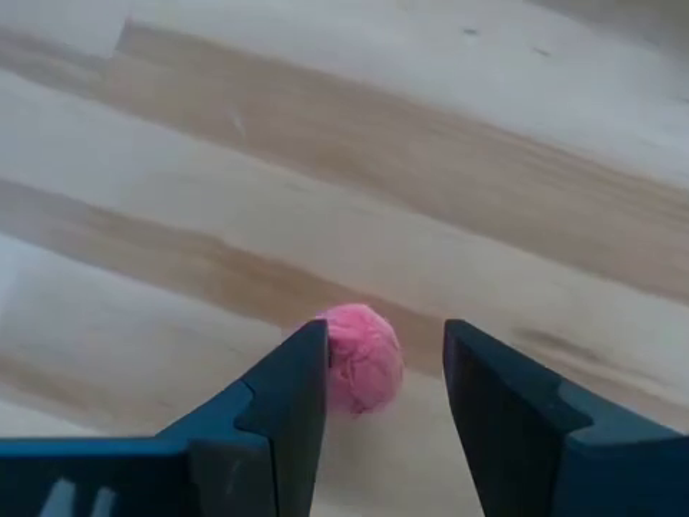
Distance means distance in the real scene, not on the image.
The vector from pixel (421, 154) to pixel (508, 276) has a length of 4 cm.
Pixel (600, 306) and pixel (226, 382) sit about 11 cm from each other.
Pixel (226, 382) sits 13 cm from the camera.
